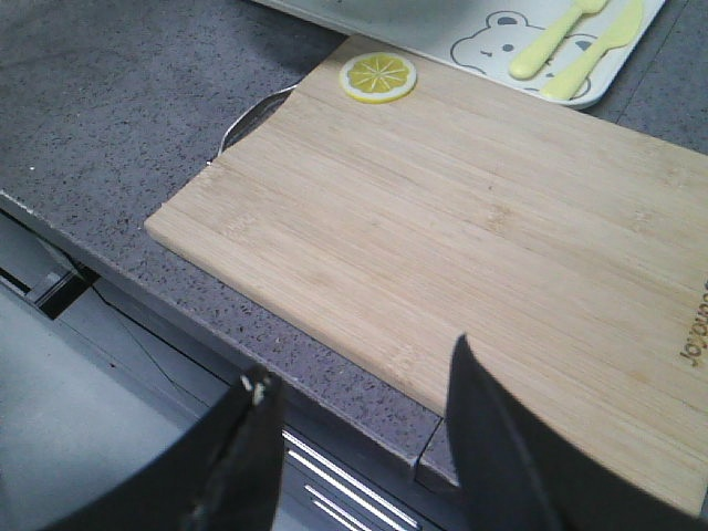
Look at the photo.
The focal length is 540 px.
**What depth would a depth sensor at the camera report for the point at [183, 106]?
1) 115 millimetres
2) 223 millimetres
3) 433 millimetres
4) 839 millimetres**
3

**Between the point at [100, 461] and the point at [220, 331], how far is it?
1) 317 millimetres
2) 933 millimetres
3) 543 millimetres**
2

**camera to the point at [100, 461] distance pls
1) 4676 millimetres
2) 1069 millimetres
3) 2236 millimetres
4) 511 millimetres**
2

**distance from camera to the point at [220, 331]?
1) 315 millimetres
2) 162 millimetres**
1

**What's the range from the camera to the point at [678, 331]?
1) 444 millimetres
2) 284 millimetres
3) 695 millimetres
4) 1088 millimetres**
2

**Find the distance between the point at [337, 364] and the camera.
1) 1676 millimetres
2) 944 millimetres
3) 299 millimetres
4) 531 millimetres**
3

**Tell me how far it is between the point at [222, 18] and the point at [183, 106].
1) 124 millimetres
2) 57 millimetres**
1

